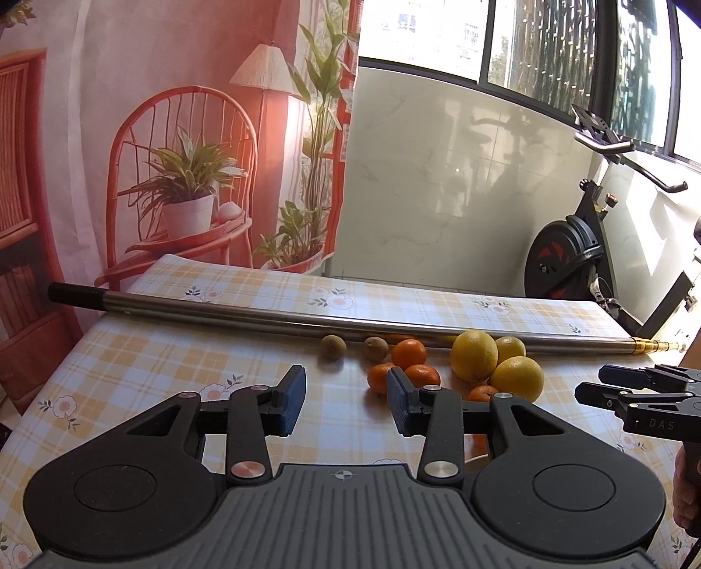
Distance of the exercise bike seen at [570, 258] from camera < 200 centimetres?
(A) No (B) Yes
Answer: B
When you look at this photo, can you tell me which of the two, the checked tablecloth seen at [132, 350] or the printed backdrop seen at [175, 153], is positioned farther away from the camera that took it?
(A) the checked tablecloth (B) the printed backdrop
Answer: B
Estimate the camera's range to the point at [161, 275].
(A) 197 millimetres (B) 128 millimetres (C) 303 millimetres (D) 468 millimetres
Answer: D
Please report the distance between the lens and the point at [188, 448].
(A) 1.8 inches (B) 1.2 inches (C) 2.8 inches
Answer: C
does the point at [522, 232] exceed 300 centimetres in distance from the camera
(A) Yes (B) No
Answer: B
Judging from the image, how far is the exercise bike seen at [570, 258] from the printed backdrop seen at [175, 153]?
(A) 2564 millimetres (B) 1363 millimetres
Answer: B
